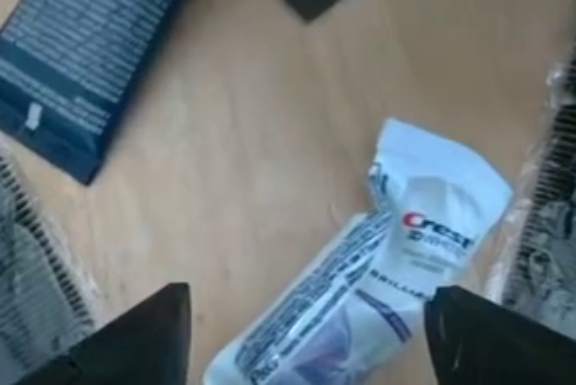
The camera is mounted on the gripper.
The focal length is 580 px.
- fingertips to the dark blue tube @ (108, 13) along approach axis (centimetres): 5.0
- finger-to-white-and-blue tube @ (341, 307) gap (centimetres): 0.9
- the dark blue tube @ (108, 13) lateral position vs fingertips (centimetres): left 4.5
